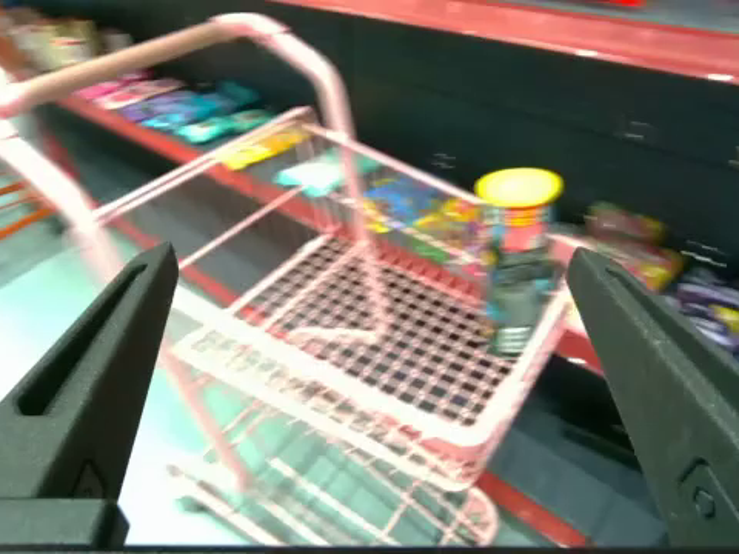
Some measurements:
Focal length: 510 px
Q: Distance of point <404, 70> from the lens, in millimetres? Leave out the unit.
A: 1050
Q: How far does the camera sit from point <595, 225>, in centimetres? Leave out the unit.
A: 95.4
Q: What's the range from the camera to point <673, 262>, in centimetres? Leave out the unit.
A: 85.8
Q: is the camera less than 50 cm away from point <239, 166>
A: No.
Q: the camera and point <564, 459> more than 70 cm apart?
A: Yes.
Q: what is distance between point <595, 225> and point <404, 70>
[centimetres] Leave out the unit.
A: 49.2
